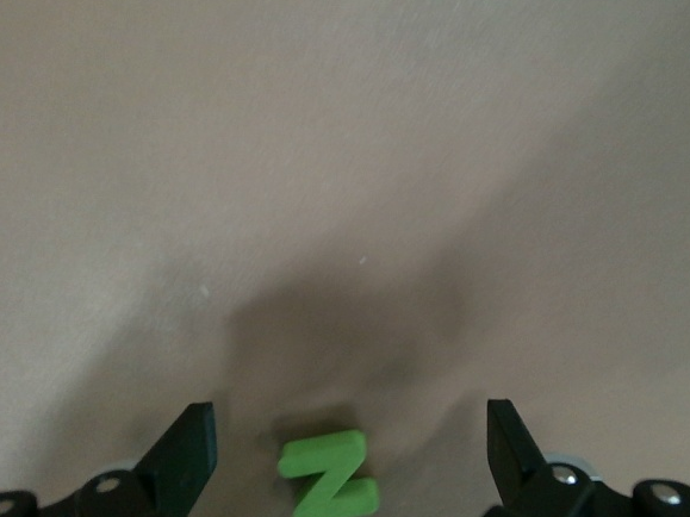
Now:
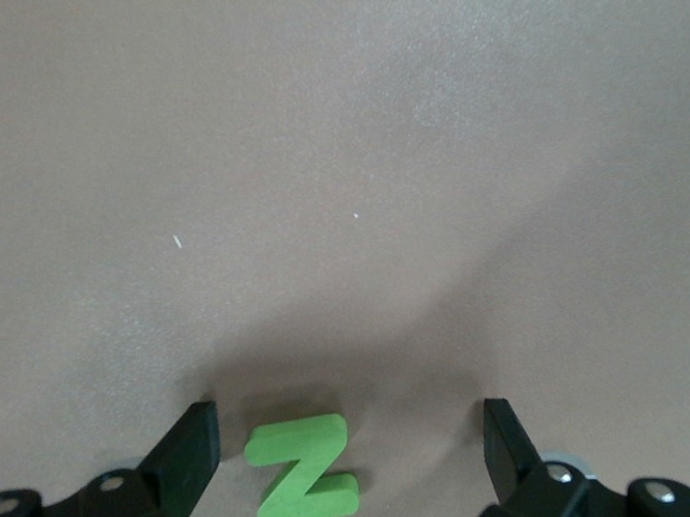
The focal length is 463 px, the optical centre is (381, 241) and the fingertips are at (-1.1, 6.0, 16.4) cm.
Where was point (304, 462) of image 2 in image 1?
[329, 473]
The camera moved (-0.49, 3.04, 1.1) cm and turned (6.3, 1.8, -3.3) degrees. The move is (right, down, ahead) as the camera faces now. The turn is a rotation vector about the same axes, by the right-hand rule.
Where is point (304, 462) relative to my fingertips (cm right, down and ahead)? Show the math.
In image 1: (329, 473)
Lens distortion: small
With the camera's turn undone = (329, 473) rotated by (-6.3, -1.8, 3.3) degrees = (295, 538)
Parallax in y = 538 - 462 = 76 px
Pixels from centre = 538 - 241 = 297 px
Depth = (focal length * move down - pixels from centre * move ahead) / parallax = (463 * 3.04 - 297 * 1.1) / 76 = (1407.52 - 326.7) / 76 = 1080.82 / 76 = 14.2 cm
Right of the camera = (x - centre x) * depth / focal length = (304 - 381) * 14.2 / 463 = -2.4 cm
Down from the camera = (y - centre y) * depth / focal length = (462 - 241) * 14.2 / 463 = 6.8 cm
Offset = (right, down, depth) - fingertips = (-2.4, 6.8, 14.2) - (-1.1, 6.0, 16.4) = (-1.3, 0.8, -2.2) cm
If I closed now, would that point be between the fingertips? yes
